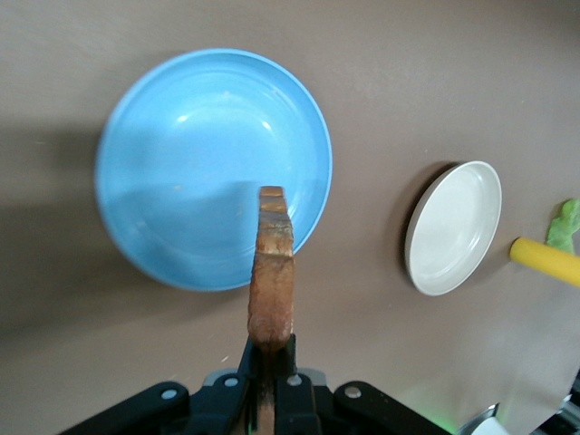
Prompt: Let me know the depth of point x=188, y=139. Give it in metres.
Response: The camera is 0.280 metres from point x=188, y=139.

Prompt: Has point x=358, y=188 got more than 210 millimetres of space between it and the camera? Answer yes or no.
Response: yes

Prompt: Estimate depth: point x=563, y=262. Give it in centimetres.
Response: The camera is 61.1 centimetres from point x=563, y=262.

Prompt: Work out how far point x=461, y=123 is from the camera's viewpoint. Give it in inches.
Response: Roughly 18.5 inches from the viewpoint.

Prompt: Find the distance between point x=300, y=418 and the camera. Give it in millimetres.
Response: Maybe 91 millimetres.

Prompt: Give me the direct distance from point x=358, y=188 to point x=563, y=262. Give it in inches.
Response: Around 18.2 inches, point to point.

